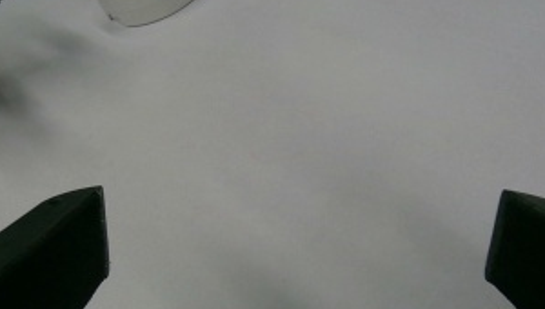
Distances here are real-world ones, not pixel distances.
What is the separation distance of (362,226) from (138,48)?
24.1 centimetres

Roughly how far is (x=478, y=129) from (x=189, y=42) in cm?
21.3

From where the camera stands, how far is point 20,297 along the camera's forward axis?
61 millimetres

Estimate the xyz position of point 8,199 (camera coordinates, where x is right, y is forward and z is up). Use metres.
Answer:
(-0.171, 0.246, -0.029)

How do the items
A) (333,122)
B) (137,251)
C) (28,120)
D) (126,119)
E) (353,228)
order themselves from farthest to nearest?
(28,120) > (126,119) > (333,122) > (137,251) > (353,228)

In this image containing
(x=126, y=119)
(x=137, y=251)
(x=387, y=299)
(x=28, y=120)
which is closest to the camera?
(x=387, y=299)

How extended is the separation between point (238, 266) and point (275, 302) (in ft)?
0.081

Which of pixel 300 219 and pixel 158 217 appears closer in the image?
pixel 300 219

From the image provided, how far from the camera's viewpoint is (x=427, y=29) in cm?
24.4

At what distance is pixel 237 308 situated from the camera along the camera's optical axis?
0.166 m

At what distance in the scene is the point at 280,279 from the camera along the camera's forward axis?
169 millimetres

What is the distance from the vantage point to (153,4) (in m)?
0.330

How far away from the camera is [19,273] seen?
6.1cm

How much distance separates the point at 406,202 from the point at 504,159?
4.7 cm

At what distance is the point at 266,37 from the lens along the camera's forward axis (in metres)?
0.284

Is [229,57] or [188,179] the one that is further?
[229,57]

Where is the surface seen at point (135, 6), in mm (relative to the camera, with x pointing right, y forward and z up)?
(-115, 329, 124)

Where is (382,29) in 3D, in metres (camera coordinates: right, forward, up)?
(0.069, 0.255, 0.078)

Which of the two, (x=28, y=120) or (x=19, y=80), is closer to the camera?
(x=28, y=120)

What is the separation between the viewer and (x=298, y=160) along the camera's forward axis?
0.678 feet

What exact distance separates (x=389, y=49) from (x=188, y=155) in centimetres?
13.6

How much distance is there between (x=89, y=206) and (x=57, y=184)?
186 millimetres

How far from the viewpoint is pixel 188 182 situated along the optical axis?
0.711 ft
